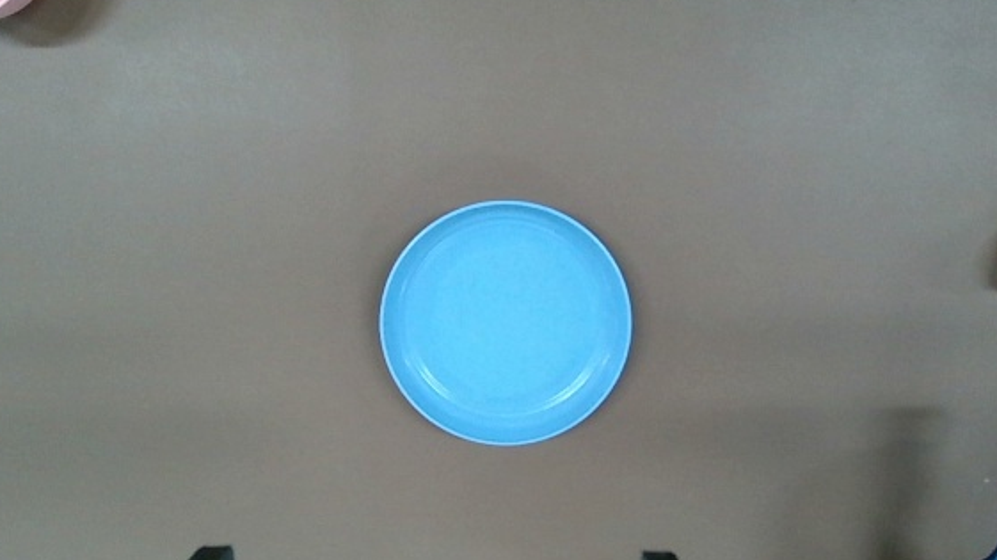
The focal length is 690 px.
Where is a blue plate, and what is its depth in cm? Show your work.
Pixel: (505, 324)
Endpoints: (379, 323), (633, 323)
Span in the image = 633 - 379 = 254 px
Actual span ≈ 20.3 cm
Depth = focal length · actual span / span in the image = 690 · 20.3 / 254 = 55.1 cm
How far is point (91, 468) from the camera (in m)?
0.611
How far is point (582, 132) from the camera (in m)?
0.535
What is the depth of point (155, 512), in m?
0.618
